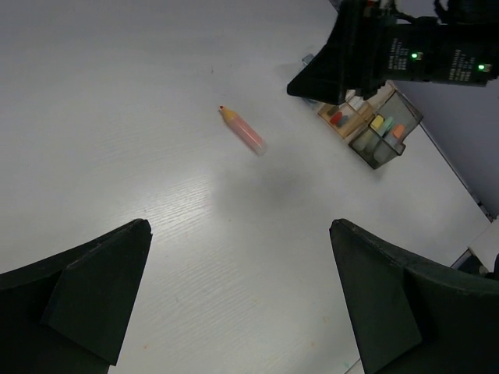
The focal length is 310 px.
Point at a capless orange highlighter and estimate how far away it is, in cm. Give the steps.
Position in the image: (238, 125)
Endpoints: (220, 107), (264, 151)
Size in the image = sqrt((264 - 220)^2 + (151 - 107)^2) = 62 px
Real size: about 10.3 cm
Depth = focal length * real size / size in the image = 310 * 10.3 / 62 = 51.5 cm
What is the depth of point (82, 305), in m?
0.093
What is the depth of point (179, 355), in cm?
33.5
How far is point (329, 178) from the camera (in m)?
0.534
